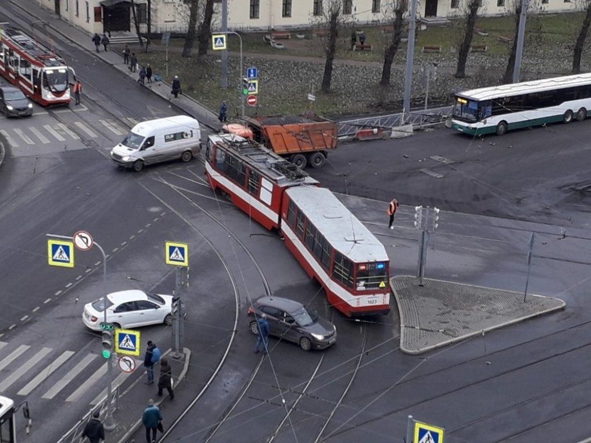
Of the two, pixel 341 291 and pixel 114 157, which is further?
pixel 114 157

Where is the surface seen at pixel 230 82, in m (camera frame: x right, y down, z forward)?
(-4.55, -9.79, 63.15)

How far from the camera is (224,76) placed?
6106cm

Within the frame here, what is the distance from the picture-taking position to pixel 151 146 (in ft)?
151

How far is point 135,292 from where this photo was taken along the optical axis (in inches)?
1201

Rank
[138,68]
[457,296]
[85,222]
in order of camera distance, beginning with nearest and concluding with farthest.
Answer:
[457,296] → [85,222] → [138,68]

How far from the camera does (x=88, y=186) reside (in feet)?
143

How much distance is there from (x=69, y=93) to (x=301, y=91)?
51.3 feet

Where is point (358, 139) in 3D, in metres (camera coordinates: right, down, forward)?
(3.66, -4.81, 52.43)

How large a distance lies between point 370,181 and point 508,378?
19682mm

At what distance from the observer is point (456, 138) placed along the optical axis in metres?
53.9

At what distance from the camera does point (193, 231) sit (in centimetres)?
3864

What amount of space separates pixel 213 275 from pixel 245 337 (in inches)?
204

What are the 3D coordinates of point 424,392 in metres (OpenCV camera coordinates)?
(3.81, 5.05, 26.46)

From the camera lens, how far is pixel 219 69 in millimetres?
65752

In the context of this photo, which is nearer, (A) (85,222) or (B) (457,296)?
(B) (457,296)

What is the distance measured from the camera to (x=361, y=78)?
66.4 meters

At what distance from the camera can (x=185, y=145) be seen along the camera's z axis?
156ft

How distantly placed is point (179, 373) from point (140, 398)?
1.72 meters

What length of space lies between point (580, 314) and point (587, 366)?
3986 millimetres

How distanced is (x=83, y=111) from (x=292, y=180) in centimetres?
2331

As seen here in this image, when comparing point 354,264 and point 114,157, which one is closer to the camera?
point 354,264

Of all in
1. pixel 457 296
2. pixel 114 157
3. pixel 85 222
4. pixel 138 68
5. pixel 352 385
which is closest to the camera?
pixel 352 385
